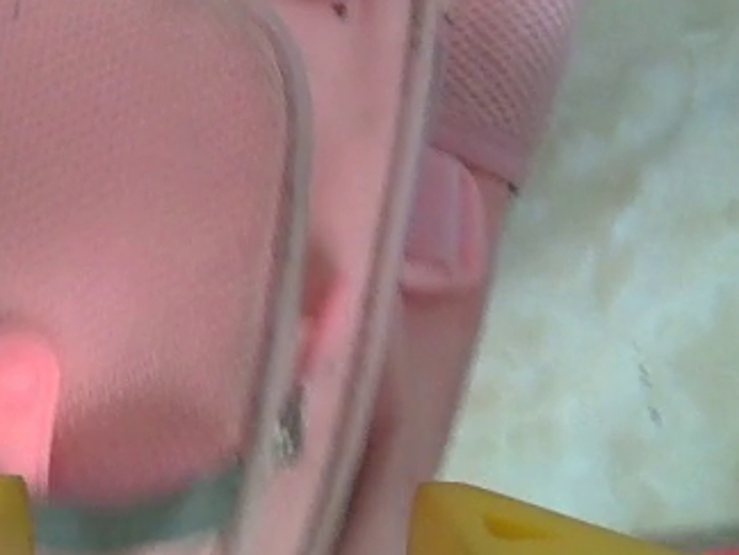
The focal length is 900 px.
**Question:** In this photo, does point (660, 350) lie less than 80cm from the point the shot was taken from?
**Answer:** yep

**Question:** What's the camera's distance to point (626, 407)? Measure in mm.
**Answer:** around 331mm

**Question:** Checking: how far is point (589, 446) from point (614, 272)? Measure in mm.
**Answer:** around 60mm

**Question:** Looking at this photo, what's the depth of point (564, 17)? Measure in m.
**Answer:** around 0.247m

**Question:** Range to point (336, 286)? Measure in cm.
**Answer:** around 18.4cm

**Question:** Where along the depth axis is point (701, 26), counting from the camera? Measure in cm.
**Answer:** around 35.7cm

